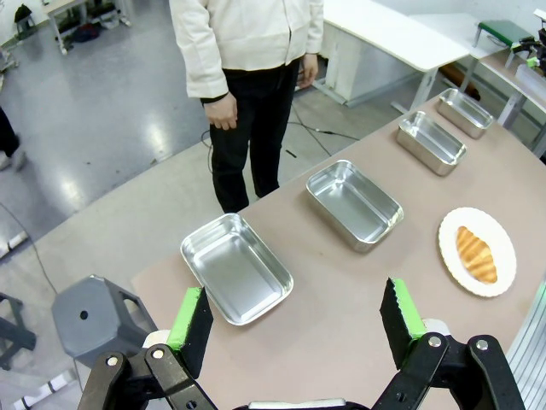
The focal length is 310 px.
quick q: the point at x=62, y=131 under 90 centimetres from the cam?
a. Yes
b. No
b. No
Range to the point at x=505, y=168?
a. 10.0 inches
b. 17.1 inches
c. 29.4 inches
c. 29.4 inches
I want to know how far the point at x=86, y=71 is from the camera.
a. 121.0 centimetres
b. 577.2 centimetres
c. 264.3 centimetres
c. 264.3 centimetres
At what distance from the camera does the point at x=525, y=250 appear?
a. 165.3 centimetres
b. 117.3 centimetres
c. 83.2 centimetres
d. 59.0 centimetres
d. 59.0 centimetres
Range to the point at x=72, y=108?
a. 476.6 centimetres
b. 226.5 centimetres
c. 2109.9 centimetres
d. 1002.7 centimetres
b. 226.5 centimetres
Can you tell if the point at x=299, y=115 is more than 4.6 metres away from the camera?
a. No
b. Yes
a. No
